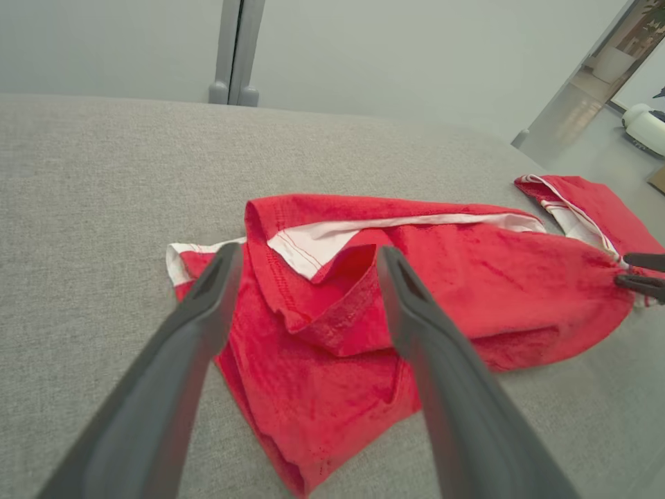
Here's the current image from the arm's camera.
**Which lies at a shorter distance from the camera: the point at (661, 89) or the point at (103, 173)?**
The point at (103, 173)

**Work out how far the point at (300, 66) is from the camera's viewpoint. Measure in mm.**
725 mm

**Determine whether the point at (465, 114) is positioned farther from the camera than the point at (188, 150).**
Yep

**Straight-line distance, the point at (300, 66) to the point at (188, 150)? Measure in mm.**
542 mm

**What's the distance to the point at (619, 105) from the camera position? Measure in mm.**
3294 mm

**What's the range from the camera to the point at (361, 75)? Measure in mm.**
805 mm

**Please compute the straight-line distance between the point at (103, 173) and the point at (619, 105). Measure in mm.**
4411 mm

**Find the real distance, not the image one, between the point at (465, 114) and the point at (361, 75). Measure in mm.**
400 mm

